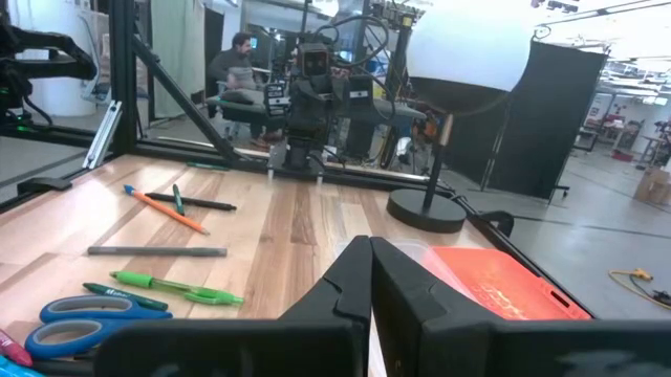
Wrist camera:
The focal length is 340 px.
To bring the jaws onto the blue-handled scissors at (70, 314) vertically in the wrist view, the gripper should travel fourteen centimetres down.
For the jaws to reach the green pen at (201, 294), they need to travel fifteen centimetres left, sixteen centimetres down and nineteen centimetres forward.
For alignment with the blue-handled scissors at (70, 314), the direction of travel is left.
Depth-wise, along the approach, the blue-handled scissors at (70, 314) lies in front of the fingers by thirteen centimetres.
